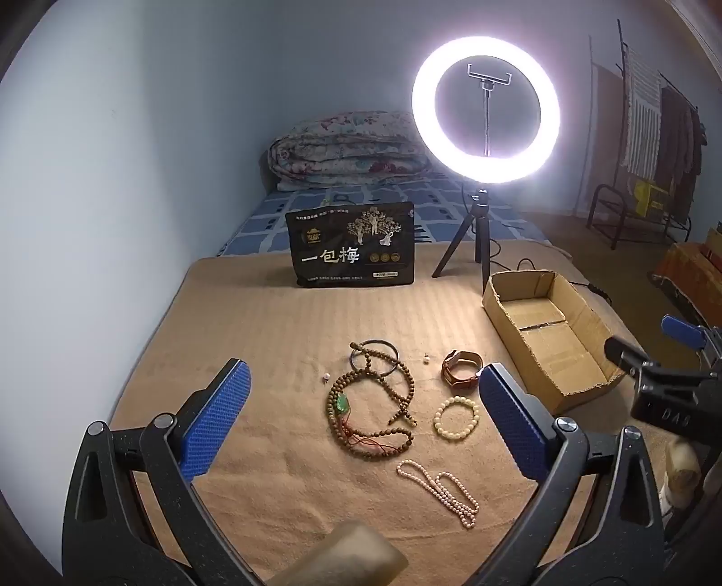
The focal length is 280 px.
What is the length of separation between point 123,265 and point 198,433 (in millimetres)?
503

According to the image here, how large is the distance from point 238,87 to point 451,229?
3.004 ft

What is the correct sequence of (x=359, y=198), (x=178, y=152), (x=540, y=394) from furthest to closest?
1. (x=359, y=198)
2. (x=178, y=152)
3. (x=540, y=394)

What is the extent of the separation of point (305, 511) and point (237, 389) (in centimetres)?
24.0

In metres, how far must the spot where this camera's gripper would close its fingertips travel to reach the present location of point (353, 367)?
0.272

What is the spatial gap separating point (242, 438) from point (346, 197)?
923 mm

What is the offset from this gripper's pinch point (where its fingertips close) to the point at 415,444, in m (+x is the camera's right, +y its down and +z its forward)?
(0.064, 0.154, 0.155)

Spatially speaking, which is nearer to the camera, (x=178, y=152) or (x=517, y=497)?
(x=517, y=497)

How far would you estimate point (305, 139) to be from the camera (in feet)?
3.392

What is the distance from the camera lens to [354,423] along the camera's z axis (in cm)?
31.5

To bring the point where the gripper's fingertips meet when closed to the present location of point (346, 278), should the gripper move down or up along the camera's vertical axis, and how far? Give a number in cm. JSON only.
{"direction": "up", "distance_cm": 4.7}

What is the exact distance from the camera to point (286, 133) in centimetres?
101.9

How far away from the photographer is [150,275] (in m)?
0.457

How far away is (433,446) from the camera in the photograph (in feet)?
0.921

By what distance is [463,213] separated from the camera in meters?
0.881

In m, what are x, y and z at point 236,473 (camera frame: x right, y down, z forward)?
(-0.149, 0.226, 0.251)

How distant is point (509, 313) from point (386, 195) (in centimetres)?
73.5

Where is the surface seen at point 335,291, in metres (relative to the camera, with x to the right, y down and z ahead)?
(-0.050, 0.014, 0.539)

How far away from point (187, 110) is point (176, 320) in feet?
1.732

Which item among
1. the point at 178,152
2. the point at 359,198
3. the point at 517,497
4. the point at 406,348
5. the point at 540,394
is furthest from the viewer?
the point at 359,198

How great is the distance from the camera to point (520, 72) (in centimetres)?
29.2

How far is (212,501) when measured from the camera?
0.705ft

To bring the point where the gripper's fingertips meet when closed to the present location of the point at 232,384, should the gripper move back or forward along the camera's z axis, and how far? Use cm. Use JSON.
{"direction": "back", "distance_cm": 3.8}

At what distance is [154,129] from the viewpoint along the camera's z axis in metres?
0.405

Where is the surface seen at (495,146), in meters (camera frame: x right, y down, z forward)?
(0.225, -0.233, 0.390)

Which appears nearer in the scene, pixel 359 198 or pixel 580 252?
pixel 359 198

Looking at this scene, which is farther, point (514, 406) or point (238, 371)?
point (238, 371)
